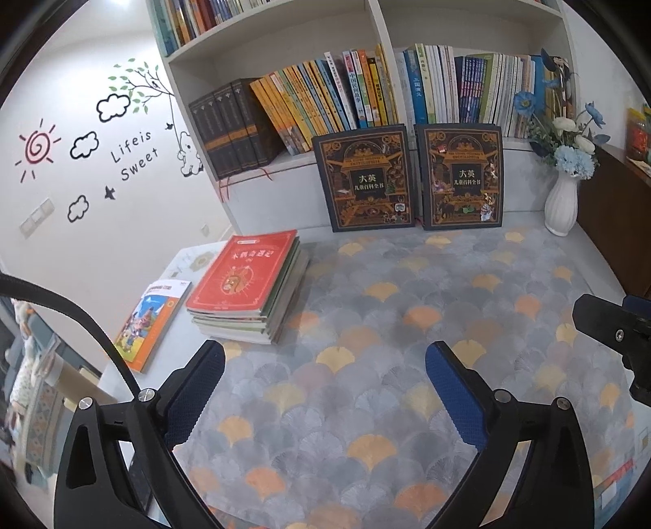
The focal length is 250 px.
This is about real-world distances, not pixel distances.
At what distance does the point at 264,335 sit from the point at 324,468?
0.225m

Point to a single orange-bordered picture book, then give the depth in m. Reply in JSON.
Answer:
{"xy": [153, 324], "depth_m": 0.497}

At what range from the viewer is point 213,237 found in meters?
2.100

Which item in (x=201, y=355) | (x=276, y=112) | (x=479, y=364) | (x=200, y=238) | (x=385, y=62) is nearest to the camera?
(x=201, y=355)

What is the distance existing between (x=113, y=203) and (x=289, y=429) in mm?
1645

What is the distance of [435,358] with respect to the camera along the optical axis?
96mm

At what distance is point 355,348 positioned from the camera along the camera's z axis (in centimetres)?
35.2

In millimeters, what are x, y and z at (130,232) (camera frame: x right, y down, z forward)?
(-1252, -256, 1268)

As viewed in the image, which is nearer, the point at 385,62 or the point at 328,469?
the point at 328,469

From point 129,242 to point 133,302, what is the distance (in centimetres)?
39.4

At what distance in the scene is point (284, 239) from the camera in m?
0.501

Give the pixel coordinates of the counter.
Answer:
[590,261]

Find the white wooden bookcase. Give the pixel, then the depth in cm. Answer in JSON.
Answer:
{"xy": [285, 163], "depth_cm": 53.5}

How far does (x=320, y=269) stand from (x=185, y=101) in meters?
0.532

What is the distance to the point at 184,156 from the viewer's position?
1.700 metres

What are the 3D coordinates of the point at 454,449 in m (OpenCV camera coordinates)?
(0.153, 0.206, 0.206)

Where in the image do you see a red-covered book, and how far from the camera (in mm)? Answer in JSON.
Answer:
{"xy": [244, 277], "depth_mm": 437}

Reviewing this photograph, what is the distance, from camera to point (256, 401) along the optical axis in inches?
12.53

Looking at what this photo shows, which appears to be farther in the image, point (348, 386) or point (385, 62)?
point (385, 62)

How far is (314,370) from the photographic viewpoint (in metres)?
0.339

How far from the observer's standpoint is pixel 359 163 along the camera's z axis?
479 millimetres
